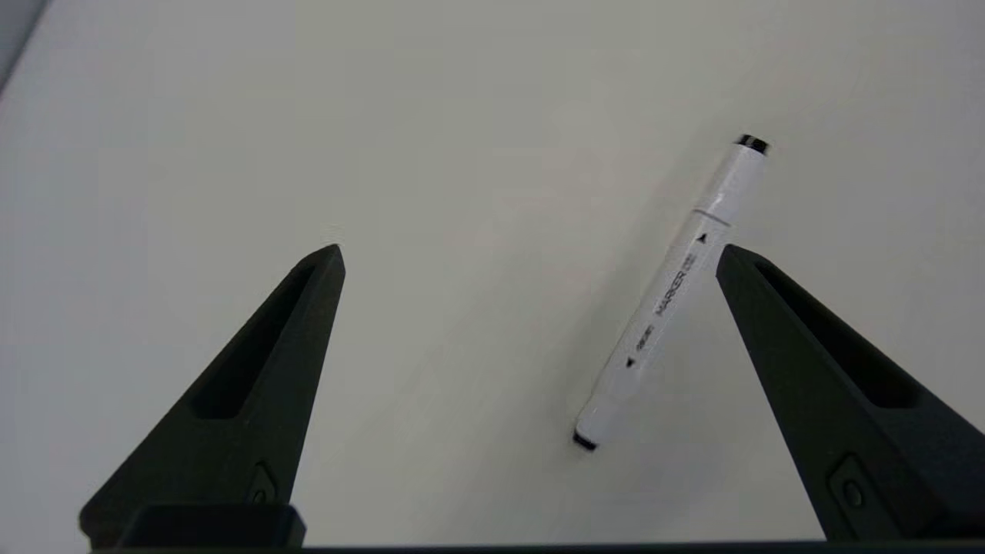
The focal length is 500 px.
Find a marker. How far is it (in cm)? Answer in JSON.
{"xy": [702, 233], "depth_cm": 21.1}
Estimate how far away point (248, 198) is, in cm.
27.4
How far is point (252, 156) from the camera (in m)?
0.271
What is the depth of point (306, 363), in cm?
9.6
